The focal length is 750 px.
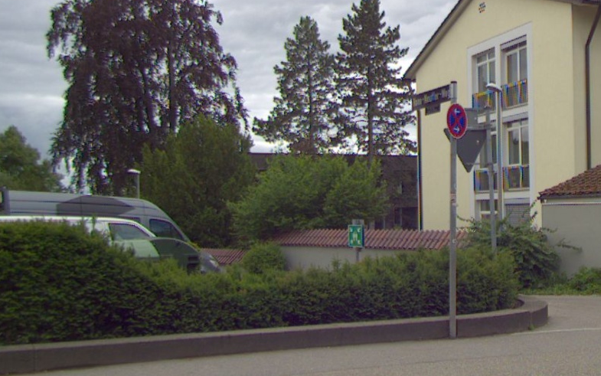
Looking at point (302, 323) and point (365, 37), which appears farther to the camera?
point (365, 37)

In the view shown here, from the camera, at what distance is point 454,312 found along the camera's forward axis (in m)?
9.08

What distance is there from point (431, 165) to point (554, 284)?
16.7 metres

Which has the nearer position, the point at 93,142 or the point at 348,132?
the point at 93,142

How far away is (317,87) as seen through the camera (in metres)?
58.4

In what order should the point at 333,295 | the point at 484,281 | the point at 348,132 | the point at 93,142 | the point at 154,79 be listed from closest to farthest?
the point at 333,295 < the point at 484,281 < the point at 154,79 < the point at 93,142 < the point at 348,132

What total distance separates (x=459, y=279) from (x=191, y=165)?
32.2m

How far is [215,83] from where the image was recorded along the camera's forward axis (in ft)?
186

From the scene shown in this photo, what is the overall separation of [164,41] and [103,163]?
11573mm

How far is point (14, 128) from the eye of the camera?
255ft

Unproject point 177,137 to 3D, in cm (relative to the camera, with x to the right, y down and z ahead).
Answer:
(-619, -249, 4046)

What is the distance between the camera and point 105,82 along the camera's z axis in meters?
48.6

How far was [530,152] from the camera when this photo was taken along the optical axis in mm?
25900

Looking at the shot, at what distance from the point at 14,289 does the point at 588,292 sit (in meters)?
11.8

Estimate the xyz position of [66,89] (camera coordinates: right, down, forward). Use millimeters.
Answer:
(-14893, -6106, 52069)

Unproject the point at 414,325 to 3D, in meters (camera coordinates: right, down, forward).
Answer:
(1.38, 1.58, 8.94)

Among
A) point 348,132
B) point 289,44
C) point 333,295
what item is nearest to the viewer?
point 333,295

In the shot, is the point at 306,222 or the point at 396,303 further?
the point at 306,222

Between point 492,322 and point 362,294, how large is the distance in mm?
1757

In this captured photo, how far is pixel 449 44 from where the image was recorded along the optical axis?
31853 millimetres

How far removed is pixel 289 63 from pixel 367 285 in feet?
167

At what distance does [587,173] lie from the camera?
65.2ft

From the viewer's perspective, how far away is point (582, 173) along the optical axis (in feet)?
65.3
